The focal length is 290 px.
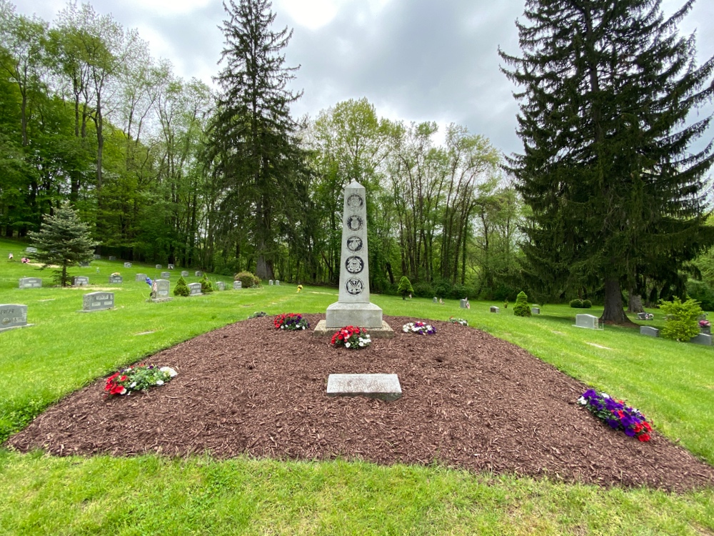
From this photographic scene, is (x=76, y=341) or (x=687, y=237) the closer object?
(x=76, y=341)

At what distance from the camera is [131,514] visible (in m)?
1.94

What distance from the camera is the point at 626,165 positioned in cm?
1101

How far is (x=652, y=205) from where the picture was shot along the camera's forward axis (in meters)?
10.3

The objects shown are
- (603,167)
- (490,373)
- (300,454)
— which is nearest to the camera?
(300,454)

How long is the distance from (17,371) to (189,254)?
27979 mm

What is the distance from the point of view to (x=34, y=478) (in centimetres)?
223

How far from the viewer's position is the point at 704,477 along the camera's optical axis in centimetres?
248

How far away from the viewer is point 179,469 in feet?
7.69

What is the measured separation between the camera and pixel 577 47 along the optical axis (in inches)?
452

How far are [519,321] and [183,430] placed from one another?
32.7ft

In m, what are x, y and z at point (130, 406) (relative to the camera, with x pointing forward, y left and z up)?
(3.16, 2.44, -1.49)

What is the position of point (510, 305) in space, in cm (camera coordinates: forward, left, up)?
(2331, -1222, -298)

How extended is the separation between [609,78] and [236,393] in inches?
660

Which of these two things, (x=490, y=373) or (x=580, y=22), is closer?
(x=490, y=373)

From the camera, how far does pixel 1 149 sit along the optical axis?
809 inches

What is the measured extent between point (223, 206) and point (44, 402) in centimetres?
1768

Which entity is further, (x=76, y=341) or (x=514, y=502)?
(x=76, y=341)

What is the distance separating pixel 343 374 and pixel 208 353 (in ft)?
7.80

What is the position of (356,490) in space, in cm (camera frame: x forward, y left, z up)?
(218, 0, -165)

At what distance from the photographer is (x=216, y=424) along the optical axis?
288cm

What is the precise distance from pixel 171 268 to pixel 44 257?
1392 centimetres

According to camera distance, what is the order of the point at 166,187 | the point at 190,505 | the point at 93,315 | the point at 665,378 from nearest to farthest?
the point at 190,505 < the point at 665,378 < the point at 93,315 < the point at 166,187
